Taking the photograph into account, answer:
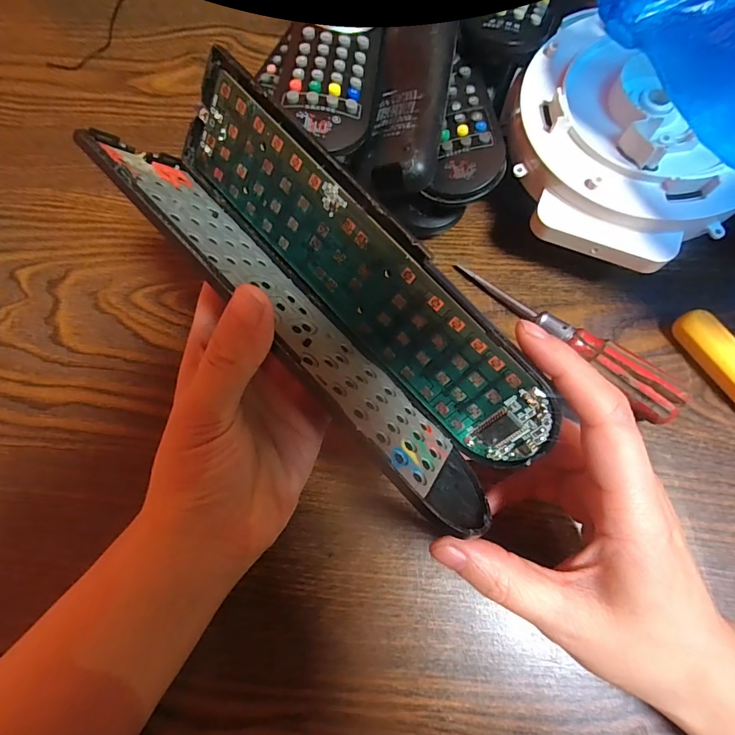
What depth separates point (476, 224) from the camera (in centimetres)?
27.3

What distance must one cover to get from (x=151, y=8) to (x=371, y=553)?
0.432m

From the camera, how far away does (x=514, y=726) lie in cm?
20.1

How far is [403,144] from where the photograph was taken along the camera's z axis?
215 mm

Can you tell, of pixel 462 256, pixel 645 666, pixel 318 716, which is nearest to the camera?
pixel 645 666

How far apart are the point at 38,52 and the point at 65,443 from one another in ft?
1.007

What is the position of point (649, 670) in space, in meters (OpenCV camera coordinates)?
(0.094, 0.101, 0.139)

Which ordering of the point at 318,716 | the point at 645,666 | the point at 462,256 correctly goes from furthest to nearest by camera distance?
the point at 462,256 > the point at 318,716 > the point at 645,666

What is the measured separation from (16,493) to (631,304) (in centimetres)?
37.9

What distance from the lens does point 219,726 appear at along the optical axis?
20.3 centimetres

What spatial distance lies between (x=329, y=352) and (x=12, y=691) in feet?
0.586

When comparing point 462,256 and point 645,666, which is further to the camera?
point 462,256

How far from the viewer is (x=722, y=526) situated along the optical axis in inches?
8.65

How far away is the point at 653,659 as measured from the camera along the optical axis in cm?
13.8

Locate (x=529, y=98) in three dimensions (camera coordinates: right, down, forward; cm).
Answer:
(8.9, -14.8, 23.0)

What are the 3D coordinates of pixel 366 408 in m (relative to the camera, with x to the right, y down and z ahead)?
(0.000, 0.014, 0.144)

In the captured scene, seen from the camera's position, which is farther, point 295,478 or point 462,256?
point 462,256

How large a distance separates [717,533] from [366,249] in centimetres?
23.5

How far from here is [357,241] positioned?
15.7 centimetres

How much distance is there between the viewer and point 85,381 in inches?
10.06

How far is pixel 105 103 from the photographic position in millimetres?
312

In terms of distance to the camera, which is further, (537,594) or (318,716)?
(318,716)

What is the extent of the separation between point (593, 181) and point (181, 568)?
0.837 feet
